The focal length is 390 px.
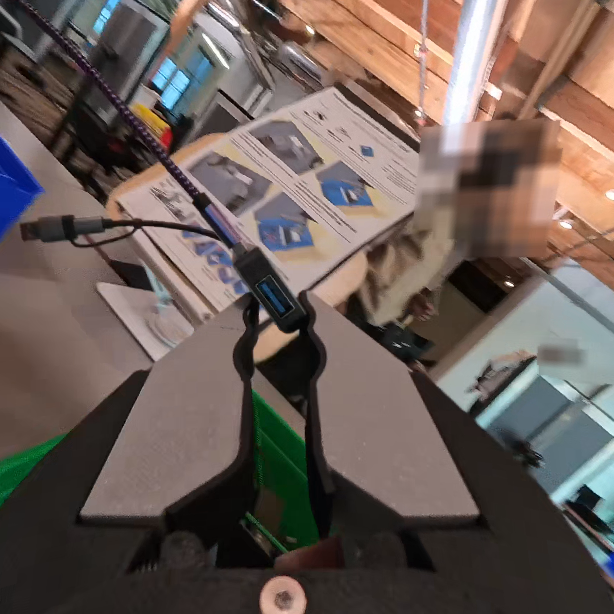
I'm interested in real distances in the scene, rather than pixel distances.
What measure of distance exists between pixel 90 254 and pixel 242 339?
0.65 meters

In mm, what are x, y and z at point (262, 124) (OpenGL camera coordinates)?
(-76, 288, -643)

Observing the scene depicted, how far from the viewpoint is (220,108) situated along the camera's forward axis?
101.0 centimetres

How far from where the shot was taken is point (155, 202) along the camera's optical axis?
55.1 centimetres

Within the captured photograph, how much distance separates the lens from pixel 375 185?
61.0cm

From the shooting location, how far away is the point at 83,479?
0.06 meters

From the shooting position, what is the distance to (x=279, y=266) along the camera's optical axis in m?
0.52

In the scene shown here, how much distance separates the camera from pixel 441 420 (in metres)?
0.08

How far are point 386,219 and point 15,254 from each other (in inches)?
19.68

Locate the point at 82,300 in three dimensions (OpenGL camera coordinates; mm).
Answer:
(-311, 7, -515)

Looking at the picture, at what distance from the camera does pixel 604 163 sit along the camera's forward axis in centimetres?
431.3

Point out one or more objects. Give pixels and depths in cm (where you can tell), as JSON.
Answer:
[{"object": "person", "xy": [395, 270], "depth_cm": 138.1}, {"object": "slim grey USB hub", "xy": [271, 301], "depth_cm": 11.9}, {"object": "purple braided cable", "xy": [113, 93]}]

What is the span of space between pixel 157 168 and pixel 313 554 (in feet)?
1.81

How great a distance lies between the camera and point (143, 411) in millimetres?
79

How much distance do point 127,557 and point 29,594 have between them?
1.3 centimetres
